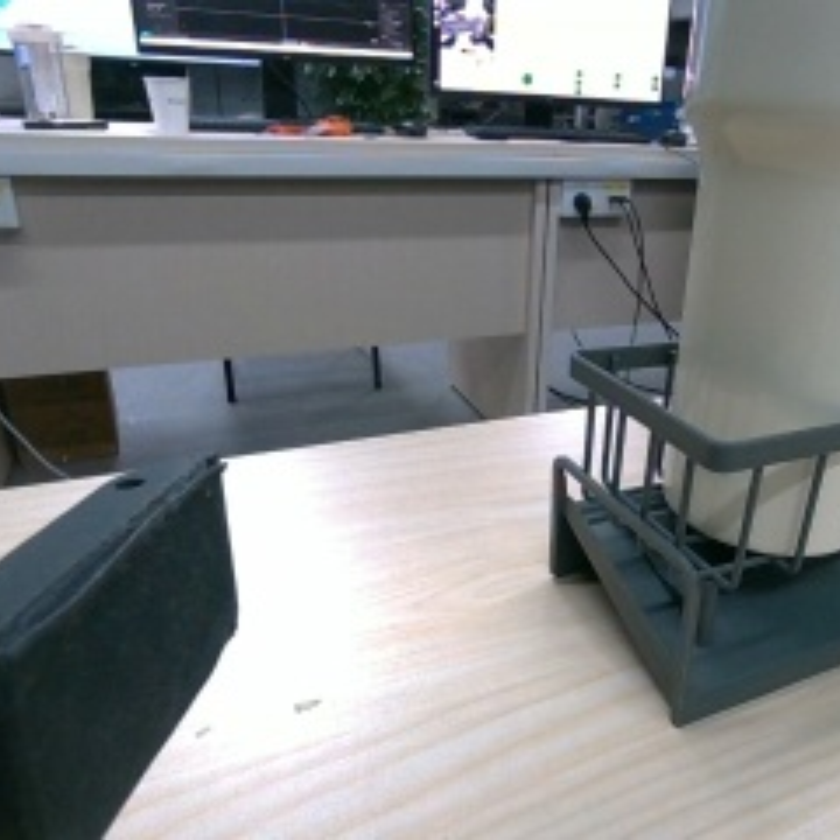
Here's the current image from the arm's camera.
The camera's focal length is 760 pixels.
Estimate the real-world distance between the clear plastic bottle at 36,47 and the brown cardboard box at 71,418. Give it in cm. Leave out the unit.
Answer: 77.7
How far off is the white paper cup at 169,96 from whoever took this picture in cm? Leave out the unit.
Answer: 135.1
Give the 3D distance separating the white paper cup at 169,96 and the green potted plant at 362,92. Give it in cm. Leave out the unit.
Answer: 62.8
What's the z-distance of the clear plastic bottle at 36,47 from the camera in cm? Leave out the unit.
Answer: 136.4
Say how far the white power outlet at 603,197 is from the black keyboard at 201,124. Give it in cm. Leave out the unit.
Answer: 84.2
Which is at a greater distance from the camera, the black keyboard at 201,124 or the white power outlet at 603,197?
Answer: white power outlet
